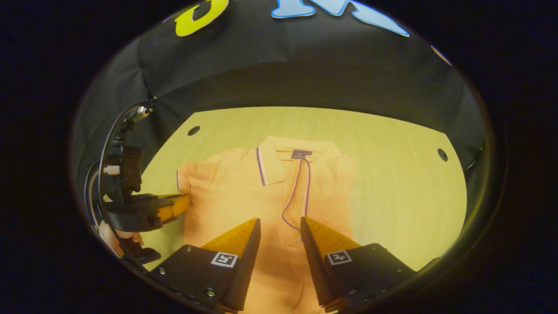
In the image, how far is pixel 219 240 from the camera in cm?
9.1

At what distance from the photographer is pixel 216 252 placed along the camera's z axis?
0.066 metres

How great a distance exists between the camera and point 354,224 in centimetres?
17.6

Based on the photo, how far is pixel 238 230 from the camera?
0.113 meters

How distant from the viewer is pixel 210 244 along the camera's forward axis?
82mm

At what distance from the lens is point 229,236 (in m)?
0.100
